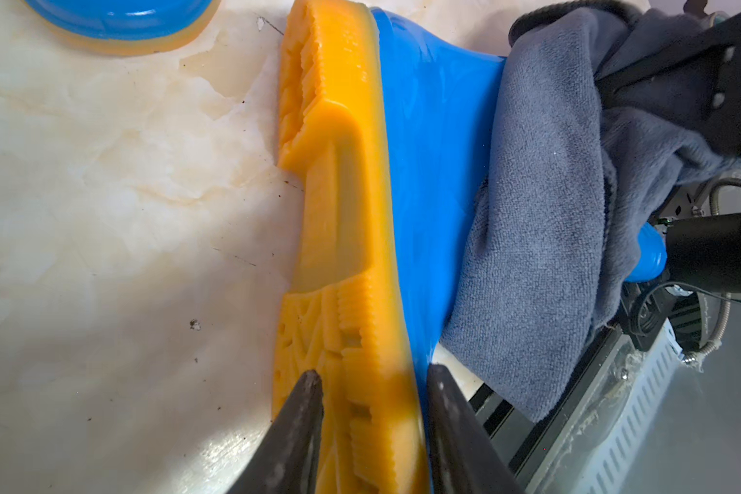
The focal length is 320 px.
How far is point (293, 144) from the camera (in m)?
0.141
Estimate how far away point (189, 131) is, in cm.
14.9
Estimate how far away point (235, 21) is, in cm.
16.8
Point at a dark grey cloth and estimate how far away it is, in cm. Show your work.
Position in the image: (588, 166)
Edges: (445, 344), (689, 16)
Size in pixels = sqrt((689 - 445)**2 + (344 - 16)**2) = 409 px
Actual size ~ 21.8 cm
Depth = focal length * actual size / size in pixels = 320 * 21.8 / 409 = 17.1 cm
